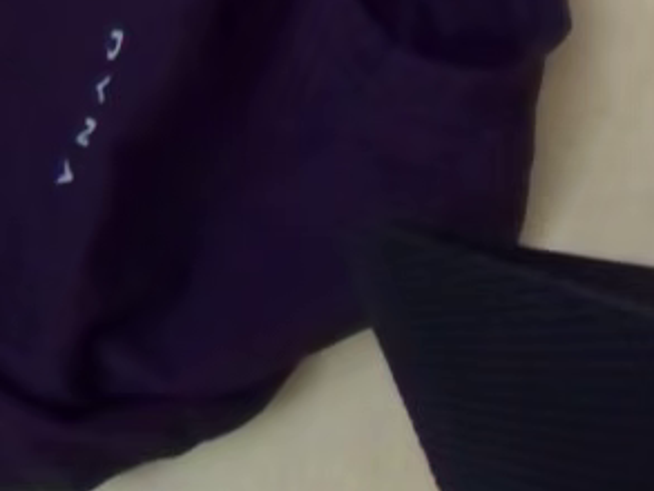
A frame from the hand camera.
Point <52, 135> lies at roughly 0.271 meters from the camera.
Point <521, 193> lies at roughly 0.225 meters from the camera.
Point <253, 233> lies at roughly 0.242 meters from the camera.
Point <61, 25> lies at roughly 0.270 meters from the camera.
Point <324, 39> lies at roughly 0.242 meters from the camera.
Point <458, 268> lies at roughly 0.087 meters from the camera.
